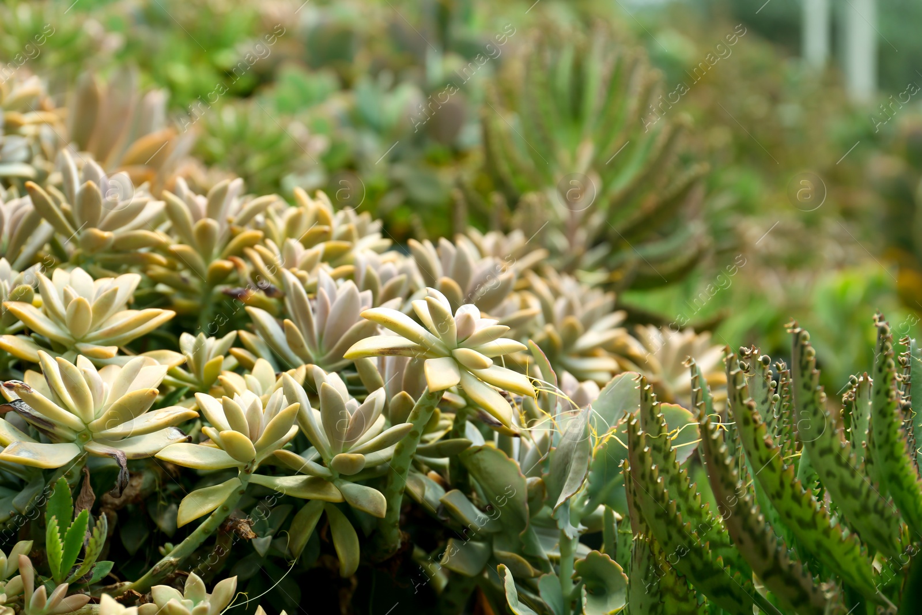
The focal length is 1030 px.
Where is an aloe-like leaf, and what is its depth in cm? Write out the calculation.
Position in the image: (797, 501)
Edges: (694, 366), (873, 599)
Span in the image = sqrt((873 - 694)^2 + (599 - 366)^2) = 294 px
Real span: about 14.3 cm
Depth = focal length * real span / span in the image = 1030 * 14.3 / 294 = 50.1 cm
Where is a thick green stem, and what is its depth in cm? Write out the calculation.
Position in the image: (402, 472)
Edges: (380, 559), (426, 389)
Span in the image = sqrt((426 - 380)^2 + (559 - 389)^2) = 176 px
Real span: about 9.5 cm
Depth = focal length * real span / span in the image = 1030 * 9.5 / 176 = 55.6 cm
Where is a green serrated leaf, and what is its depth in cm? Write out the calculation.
Position in the image: (838, 456)
Edges: (790, 329), (890, 556)
Span in the image = sqrt((890 - 790)^2 + (556 - 329)^2) = 248 px
Real span: about 12.2 cm
Depth = focal length * real span / span in the image = 1030 * 12.2 / 248 = 50.7 cm
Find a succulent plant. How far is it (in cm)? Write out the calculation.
Position in the image: (593, 158)
Edges: (530, 40), (661, 283)
Span in the image = sqrt((661 - 530)^2 + (283 - 40)^2) = 276 px
Real span: about 33.4 cm
Depth = focal length * real span / span in the image = 1030 * 33.4 / 276 = 124.6 cm
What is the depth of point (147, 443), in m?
0.54
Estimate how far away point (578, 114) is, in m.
1.29
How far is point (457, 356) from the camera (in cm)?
51.5
